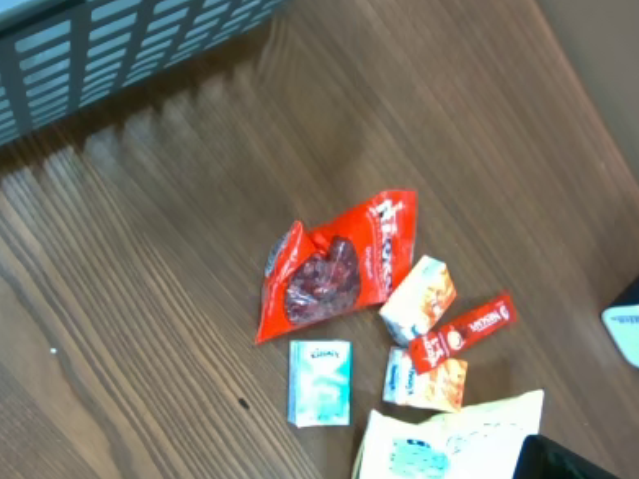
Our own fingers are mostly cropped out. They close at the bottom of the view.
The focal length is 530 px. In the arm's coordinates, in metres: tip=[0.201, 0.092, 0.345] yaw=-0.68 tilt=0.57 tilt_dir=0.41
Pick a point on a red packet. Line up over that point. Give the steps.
Red packet: pixel (438, 344)
Where the gripper would land: (123, 334)
Offset right in the picture ≈ 0.287 m
Offset up in the picture ≈ -0.008 m
Picture right, in the arm's axes = (cos(yaw), sin(yaw)) = (cos(-0.68), sin(-0.68)) = (0.778, -0.629)
Picture up, in the arm's axes = (-sin(yaw), cos(yaw)) = (0.629, 0.778)
Move = offset right · picture right + offset up · picture up = 0.287 · (0.778, -0.629) + (-0.008) · (0.629, 0.778) = (0.218, -0.187) m
New position = tip + move = (0.201, 0.092) + (0.218, -0.187) = (0.419, -0.095) m
Distance to move = √(0.218² + (-0.187)²) = 0.287 m
Already lined up (within 0.02 m)? 0.287 ≥ 0.02, so no
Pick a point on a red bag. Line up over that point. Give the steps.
Red bag: pixel (337, 267)
Where the gripper would land: (123, 334)
Offset right in the picture ≈ 0.170 m
Offset up in the picture ≈ 0.059 m
Picture right, in the arm's axes = (cos(yaw), sin(yaw)) = (cos(-0.68), sin(-0.68)) = (0.778, -0.629)
Picture up, in the arm's axes = (-sin(yaw), cos(yaw)) = (0.629, 0.778)
Move = offset right · picture right + offset up · picture up = 0.170 · (0.778, -0.629) + 0.059 · (0.629, 0.778) = (0.169, -0.061) m
New position = tip + move = (0.201, 0.092) + (0.169, -0.061) = (0.370, 0.031) m
Distance to move = √(0.169² + (-0.061)²) = 0.180 m
Already lined up (within 0.02 m)? 0.180 ≥ 0.02, so no
